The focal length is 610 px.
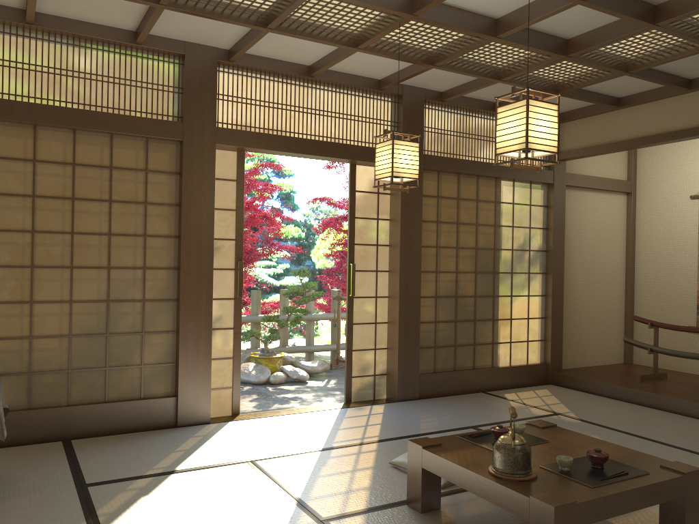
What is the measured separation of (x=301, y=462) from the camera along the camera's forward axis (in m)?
3.91

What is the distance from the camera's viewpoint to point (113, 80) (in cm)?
452

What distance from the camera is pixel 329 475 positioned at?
3.68 meters

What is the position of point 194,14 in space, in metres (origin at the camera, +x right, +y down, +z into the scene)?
(-1.02, -1.62, 3.96)

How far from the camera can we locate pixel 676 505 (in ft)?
9.35

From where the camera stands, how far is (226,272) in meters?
5.08

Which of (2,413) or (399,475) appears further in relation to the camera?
(399,475)

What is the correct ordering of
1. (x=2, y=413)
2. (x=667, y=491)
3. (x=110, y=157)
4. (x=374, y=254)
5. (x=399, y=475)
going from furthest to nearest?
1. (x=374, y=254)
2. (x=110, y=157)
3. (x=399, y=475)
4. (x=2, y=413)
5. (x=667, y=491)

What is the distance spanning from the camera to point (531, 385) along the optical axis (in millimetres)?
6615

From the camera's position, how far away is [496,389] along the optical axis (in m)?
6.36

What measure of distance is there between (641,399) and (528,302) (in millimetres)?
1486

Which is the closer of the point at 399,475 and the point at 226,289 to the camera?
the point at 399,475

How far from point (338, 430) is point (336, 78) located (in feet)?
9.87

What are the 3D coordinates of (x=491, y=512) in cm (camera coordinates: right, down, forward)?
(75, 131, 318)

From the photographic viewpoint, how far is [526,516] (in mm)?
2506

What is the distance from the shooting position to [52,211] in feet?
14.2

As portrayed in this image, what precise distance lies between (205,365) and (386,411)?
5.34 feet

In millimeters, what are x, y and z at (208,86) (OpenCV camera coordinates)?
(-1114, -1389, 4784)

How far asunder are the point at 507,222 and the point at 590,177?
133 cm

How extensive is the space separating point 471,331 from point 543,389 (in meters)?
1.01

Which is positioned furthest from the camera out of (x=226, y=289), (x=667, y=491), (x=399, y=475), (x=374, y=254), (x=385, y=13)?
(x=374, y=254)

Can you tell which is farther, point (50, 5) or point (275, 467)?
point (50, 5)

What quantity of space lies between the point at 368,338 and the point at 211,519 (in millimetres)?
2942
